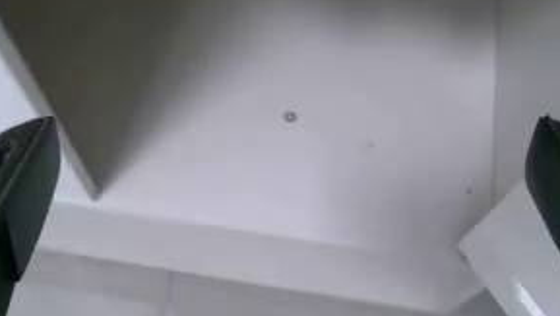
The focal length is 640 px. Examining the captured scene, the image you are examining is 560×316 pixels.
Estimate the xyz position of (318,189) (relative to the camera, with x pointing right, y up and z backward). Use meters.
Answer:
(0.024, -0.020, -0.412)

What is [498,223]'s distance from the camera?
0.348 m

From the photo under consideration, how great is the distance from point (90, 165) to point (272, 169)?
0.120m

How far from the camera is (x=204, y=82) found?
43.9 centimetres

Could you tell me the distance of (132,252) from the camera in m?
0.528

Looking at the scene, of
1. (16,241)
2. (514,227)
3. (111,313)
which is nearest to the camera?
(16,241)

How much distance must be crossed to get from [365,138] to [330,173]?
34 millimetres

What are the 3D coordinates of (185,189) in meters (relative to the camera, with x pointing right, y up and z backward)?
(-0.063, -0.021, -0.412)

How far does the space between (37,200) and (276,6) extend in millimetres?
370

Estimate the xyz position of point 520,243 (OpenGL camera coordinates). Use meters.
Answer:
(0.125, -0.045, -0.336)

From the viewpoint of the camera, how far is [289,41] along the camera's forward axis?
1.478 ft

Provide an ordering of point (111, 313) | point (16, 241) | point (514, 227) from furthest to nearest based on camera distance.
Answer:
point (111, 313), point (514, 227), point (16, 241)

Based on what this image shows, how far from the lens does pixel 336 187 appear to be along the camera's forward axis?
413 millimetres

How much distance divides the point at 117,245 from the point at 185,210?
14.9 cm

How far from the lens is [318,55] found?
0.447m

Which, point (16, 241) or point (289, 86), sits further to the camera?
point (289, 86)

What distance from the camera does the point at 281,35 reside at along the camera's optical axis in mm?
453

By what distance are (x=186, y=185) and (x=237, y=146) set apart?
0.042 meters

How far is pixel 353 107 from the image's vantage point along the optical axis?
432mm

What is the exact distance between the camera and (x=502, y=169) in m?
0.402

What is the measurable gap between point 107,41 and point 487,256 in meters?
0.293

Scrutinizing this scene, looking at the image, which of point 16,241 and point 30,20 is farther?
point 30,20
